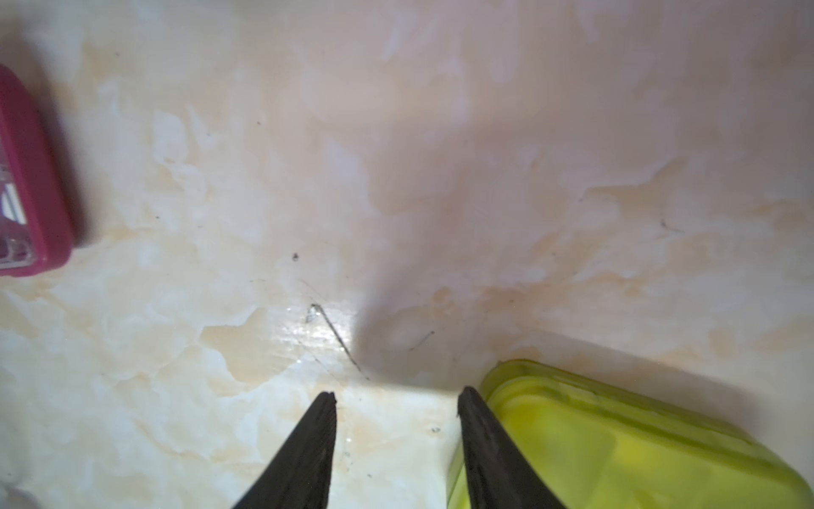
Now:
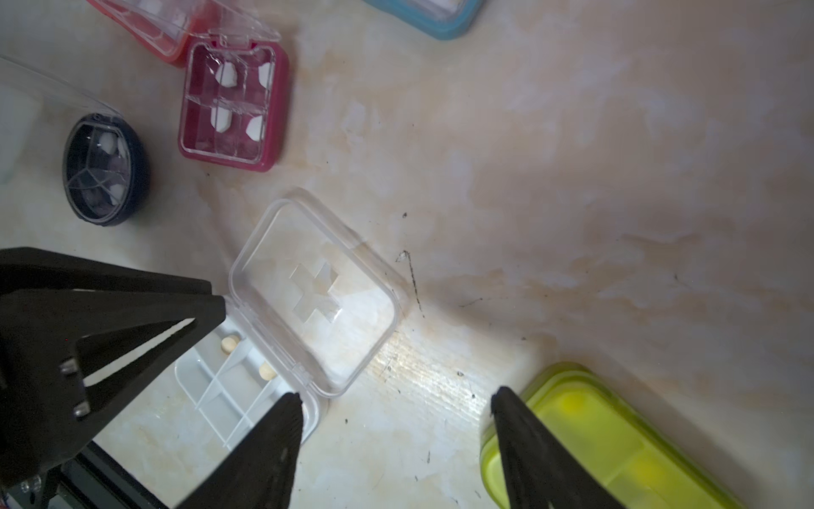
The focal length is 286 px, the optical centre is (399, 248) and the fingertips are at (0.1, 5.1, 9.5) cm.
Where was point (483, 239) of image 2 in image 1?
[411, 255]
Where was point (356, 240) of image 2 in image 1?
[243, 312]
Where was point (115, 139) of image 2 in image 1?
out of view
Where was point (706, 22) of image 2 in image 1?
out of view
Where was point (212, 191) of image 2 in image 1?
[11, 311]
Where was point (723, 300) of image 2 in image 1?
[724, 234]
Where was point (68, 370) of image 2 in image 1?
out of view
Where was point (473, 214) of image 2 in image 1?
[386, 225]
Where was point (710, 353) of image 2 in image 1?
[721, 303]
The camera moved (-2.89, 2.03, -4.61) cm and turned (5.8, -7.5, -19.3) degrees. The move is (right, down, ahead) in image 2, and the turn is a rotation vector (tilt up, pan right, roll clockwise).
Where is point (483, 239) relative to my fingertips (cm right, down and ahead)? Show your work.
Match in image 1: (411, 255)
Lens distortion: small
Corrected for the turn = (411, 255) rotated by (-5.8, 7.5, 19.3) degrees = (441, 294)
Shift in y = 294 - 239 = 55 px
Pixels from centre = 294 - 248 = 46 px
Depth = (focal length * move down - pixels from centre * move ahead) / shift = (286 * 2.03 - 46 * (-4.61)) / 55 = (580.58 - (-212.06)) / 55 = 792.64 / 55 = 14.4 cm
Right of the camera = (x - centre x) * depth / focal length = (483 - 399) * 14.4 / 286 = 4.2 cm
Down from the camera = (y - centre y) * depth / focal length = (239 - 248) * 14.4 / 286 = -0.5 cm
From the fingertips = (right, down, depth) - fingertips = (4.2, -0.5, 14.4) - (0.1, 5.1, 9.5) = (4.1, -5.6, 4.9) cm
Would closing now pinch that exact spot? no
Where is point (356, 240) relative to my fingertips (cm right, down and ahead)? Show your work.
Match in image 1: (243, 312)
Lens distortion: small
Corrected for the turn = (243, 312) rotated by (-5.8, 7.5, 19.3) degrees = (270, 290)
Shift in x = 270 - 356 = -86 px
Pixels from centre = 270 - 399 = -129 px
Depth = (focal length * move right - pixels from centre * move ahead) / shift = (286 * (-2.89) - (-129) * (-4.61)) / (-86) = (-826.54 - 594.69) / (-86) = -1421.23 / (-86) = 16.5 cm
Right of the camera = (x - centre x) * depth / focal length = (356 - 399) * 16.5 / 286 = -2.5 cm
Down from the camera = (y - centre y) * depth / focal length = (240 - 248) * 16.5 / 286 = -0.5 cm
From the fingertips = (right, down, depth) - fingertips = (-2.5, -0.5, 16.5) - (0.1, 5.1, 9.5) = (-2.6, -5.6, 7.0) cm
Would closing now pinch that exact spot? no
